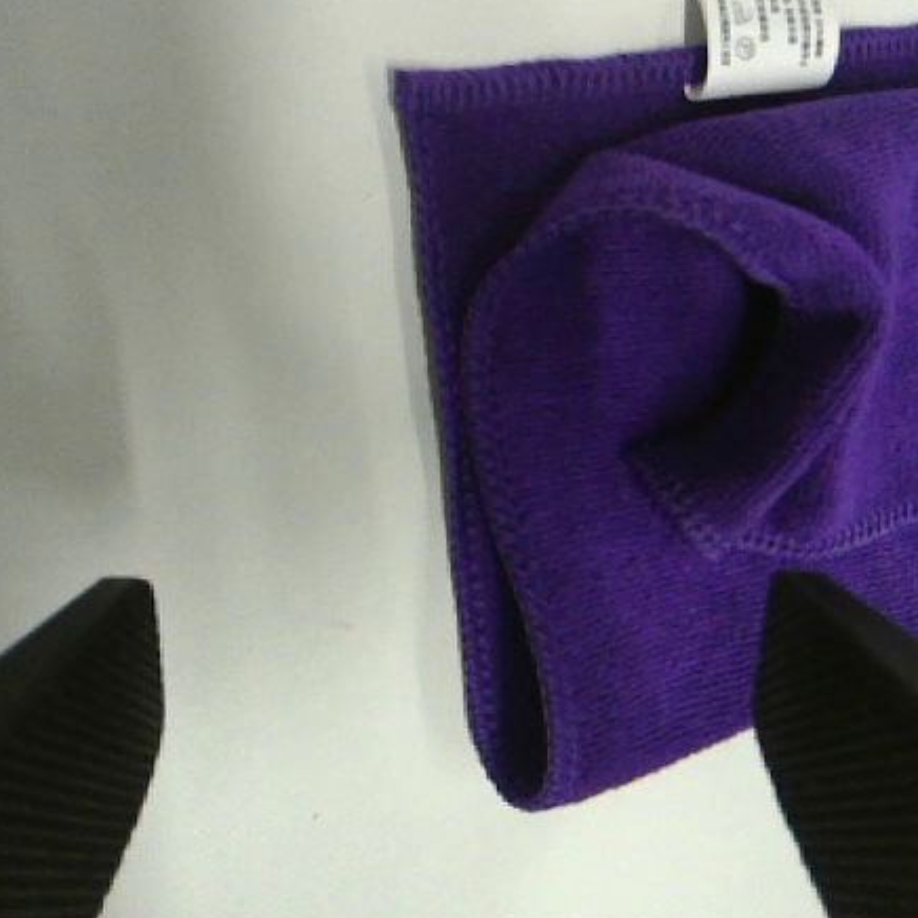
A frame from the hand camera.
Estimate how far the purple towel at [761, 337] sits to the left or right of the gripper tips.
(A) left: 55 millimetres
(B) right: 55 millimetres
B
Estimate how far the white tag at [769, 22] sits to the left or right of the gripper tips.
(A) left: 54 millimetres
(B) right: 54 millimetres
B
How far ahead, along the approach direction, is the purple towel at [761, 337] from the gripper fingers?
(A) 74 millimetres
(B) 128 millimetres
A
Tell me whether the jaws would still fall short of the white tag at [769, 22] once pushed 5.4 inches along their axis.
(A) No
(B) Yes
A
